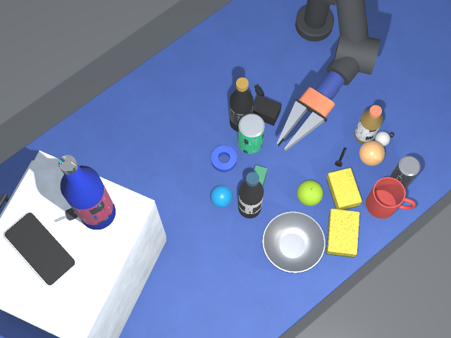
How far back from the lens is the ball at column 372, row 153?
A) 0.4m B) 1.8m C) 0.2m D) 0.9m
B
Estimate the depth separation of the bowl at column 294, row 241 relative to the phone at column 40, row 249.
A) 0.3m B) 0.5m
A
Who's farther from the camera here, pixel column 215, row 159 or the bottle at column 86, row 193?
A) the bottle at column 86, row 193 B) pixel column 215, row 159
B
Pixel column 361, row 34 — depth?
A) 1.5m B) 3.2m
A
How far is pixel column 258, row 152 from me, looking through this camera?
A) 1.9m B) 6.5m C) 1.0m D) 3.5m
A
